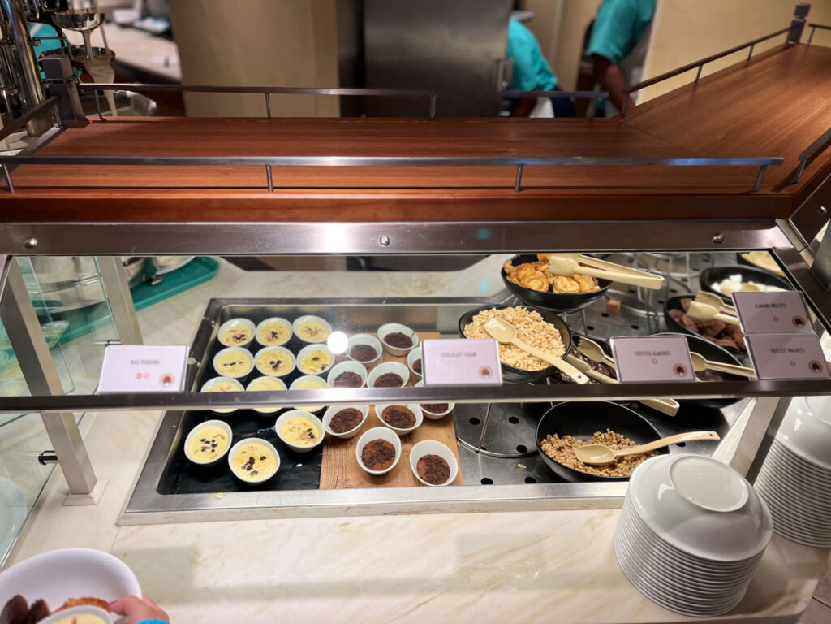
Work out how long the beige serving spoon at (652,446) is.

22.6 cm

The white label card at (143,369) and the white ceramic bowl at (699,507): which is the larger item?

The white ceramic bowl

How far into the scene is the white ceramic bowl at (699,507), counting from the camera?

92.9 cm

